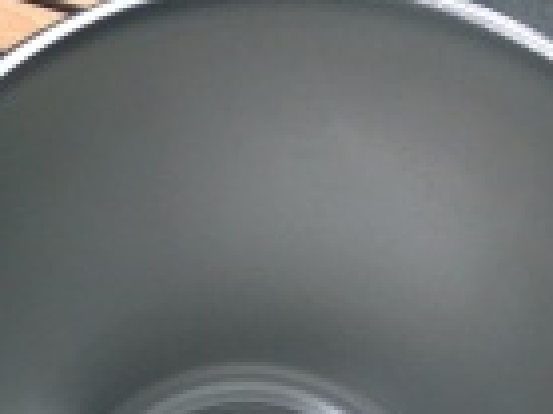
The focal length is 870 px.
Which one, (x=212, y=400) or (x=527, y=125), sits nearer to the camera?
(x=527, y=125)

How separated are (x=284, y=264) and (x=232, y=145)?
1.8cm

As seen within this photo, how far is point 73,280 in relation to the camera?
0.10m

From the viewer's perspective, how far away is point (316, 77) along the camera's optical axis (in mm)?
96

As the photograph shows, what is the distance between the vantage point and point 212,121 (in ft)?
0.32

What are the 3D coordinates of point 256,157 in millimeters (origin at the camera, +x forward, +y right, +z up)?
(100, -2, 6)

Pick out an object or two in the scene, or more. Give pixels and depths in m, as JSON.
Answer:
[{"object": "open steel tumbler", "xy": [320, 344], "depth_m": 0.115}]

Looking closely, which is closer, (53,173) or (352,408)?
(53,173)

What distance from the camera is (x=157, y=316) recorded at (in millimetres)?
107

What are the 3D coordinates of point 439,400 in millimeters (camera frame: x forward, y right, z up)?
(108, 20, -24)

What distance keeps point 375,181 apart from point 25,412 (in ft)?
0.16

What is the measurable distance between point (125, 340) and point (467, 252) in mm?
42

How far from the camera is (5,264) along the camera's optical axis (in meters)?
0.09

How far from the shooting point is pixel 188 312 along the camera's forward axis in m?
0.11

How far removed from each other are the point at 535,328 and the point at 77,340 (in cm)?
5.2

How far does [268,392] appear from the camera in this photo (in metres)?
0.12

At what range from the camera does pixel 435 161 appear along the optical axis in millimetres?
99

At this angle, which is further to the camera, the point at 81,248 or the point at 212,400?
the point at 212,400
